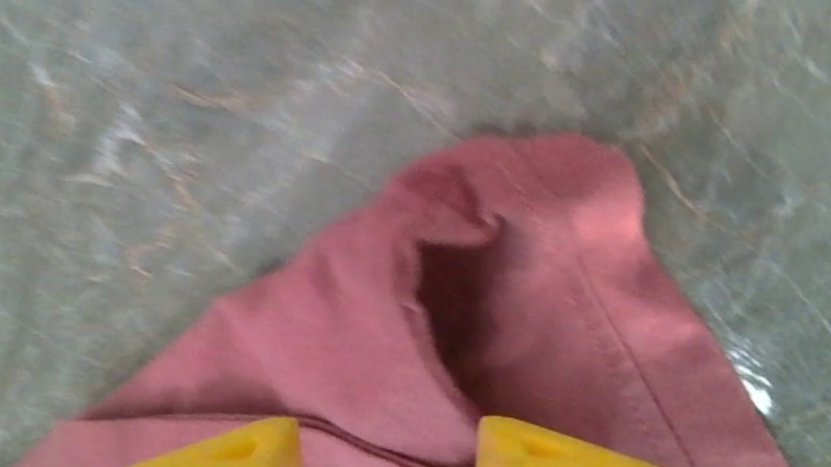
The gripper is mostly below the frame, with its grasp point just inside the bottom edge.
Relative to the claw's center line in the wrist camera, how far up or down is the pink sleeve cloth at (x=495, y=284), in mm?
=> 2 mm up
Which side of the fingers is the pink sleeve cloth at (x=495, y=284) on, and how far over, in mm?
=> 22 mm to the right
distance camera the pink sleeve cloth at (x=495, y=284)
Use mm.
=> roughly 129 mm
